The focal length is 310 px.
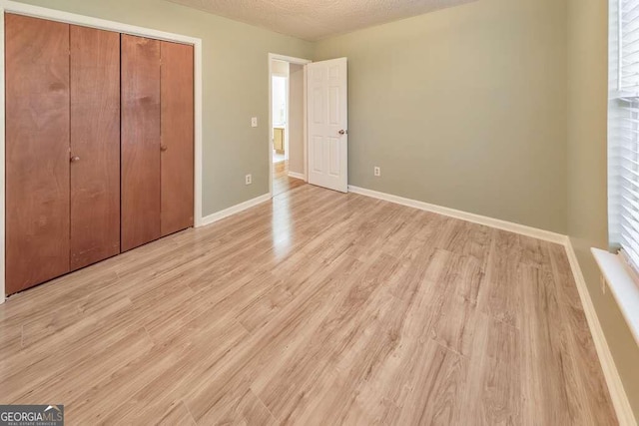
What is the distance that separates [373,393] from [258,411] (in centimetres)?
51

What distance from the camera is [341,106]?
183 inches

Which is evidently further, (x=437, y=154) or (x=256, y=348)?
(x=437, y=154)

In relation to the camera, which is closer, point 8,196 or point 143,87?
point 8,196

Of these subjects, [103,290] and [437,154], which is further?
[437,154]

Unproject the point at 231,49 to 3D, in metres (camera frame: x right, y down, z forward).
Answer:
(-1.05, -1.94, 3.64)

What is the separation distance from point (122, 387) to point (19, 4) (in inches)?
98.5

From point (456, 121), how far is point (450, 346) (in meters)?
2.79

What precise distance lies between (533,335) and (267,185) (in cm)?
360

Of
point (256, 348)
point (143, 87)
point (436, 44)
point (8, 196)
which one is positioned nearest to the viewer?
point (256, 348)

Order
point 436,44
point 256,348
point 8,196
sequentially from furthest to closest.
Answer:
point 436,44 → point 8,196 → point 256,348

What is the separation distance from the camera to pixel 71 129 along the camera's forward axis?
2.38 m

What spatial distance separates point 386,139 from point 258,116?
1812mm

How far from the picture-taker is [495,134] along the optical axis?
3.33 m

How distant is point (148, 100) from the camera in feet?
9.48

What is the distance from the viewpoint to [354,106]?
466 cm

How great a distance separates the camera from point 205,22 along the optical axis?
331cm

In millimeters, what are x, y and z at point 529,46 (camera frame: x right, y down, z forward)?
(2039, -1617, 2986)

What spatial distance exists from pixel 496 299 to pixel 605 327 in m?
0.59

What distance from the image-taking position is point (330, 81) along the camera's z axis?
4711mm

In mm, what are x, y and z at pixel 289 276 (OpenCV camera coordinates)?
(-240, 504, 2428)

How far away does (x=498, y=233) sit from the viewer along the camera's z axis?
3291 mm

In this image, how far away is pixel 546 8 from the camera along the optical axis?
9.35 feet
